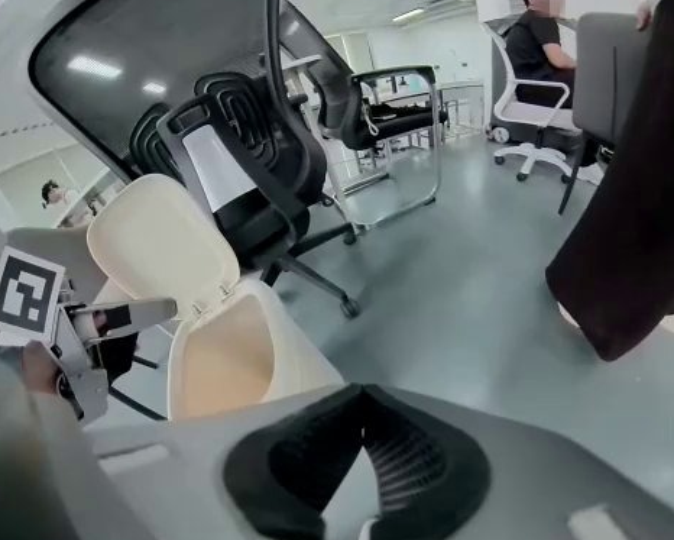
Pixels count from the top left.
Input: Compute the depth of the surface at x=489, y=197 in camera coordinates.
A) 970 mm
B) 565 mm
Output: A) 970 mm
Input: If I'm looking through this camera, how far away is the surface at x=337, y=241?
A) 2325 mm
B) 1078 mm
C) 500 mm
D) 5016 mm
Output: B) 1078 mm
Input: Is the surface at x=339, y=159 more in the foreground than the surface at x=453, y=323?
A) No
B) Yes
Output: A) No
